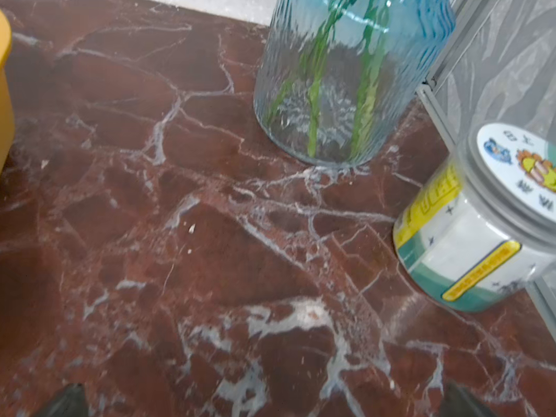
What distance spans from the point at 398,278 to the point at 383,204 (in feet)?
0.202

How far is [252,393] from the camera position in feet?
0.587

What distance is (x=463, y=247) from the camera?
0.701 feet

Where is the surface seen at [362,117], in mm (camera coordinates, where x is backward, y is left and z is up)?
(-260, -61, 62)

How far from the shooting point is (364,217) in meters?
0.272

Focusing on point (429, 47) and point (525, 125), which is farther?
point (525, 125)

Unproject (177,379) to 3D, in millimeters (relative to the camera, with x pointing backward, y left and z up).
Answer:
(-173, 50, -78)

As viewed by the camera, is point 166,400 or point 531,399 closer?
point 166,400

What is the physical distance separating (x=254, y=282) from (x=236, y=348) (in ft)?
0.125

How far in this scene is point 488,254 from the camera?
0.675ft

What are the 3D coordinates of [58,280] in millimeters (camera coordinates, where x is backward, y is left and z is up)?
(-182, 117, -36)

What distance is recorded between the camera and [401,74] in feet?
0.775

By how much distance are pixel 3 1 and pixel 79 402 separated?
36.8cm

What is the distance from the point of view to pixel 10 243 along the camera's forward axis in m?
0.186

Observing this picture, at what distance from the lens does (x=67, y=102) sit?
10.06 inches

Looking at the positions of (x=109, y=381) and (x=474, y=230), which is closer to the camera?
(x=109, y=381)

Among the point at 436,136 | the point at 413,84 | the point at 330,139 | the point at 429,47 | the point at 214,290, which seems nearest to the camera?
the point at 214,290

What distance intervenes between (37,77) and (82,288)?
0.176 metres

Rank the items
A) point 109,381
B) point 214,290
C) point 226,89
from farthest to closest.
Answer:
point 226,89, point 214,290, point 109,381

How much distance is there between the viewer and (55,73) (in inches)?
10.61

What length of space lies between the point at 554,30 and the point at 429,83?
0.149 meters

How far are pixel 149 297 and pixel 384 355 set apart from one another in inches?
5.45

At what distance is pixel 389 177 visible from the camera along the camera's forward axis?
309 millimetres
